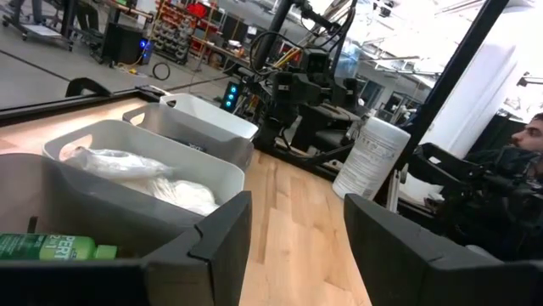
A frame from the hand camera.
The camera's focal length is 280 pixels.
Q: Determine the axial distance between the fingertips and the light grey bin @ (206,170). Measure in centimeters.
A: 26.0 centimeters or so.
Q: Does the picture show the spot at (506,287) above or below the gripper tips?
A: In the picture, the spot at (506,287) is below the gripper tips.
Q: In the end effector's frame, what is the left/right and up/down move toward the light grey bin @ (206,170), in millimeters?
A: It's 106 millimeters to the left and 97 millimeters down.
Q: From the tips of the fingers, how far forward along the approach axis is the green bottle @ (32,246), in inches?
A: Estimated 2.6 inches.
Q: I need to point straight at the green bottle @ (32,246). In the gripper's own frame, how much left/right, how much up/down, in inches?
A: The in-plane displacement from the gripper axis to the green bottle @ (32,246) amounts to 7.4 inches to the left and 3.0 inches down.
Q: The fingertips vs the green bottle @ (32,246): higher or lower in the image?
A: In the image, the fingertips appear higher than the green bottle @ (32,246).
